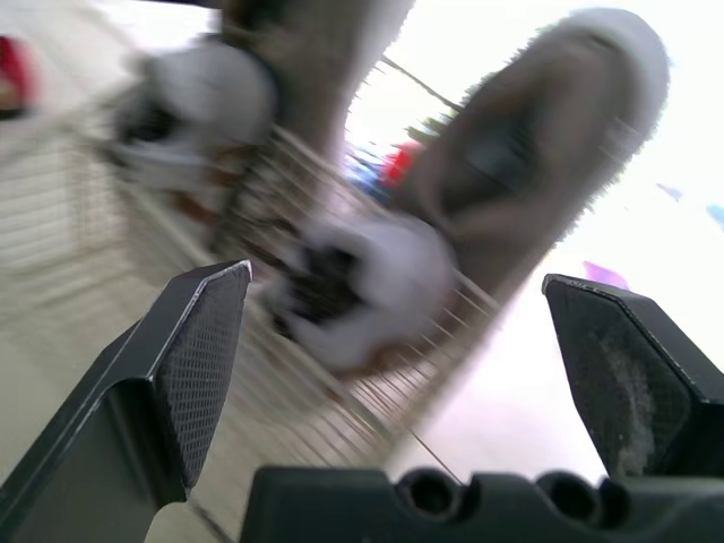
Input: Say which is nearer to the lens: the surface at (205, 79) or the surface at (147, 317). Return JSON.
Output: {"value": "surface at (147, 317)"}
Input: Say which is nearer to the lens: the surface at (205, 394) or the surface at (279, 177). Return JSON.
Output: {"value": "surface at (205, 394)"}
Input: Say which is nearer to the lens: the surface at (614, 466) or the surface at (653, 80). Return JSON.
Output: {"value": "surface at (614, 466)"}
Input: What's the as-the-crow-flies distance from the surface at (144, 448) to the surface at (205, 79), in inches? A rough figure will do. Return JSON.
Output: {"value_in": 8}
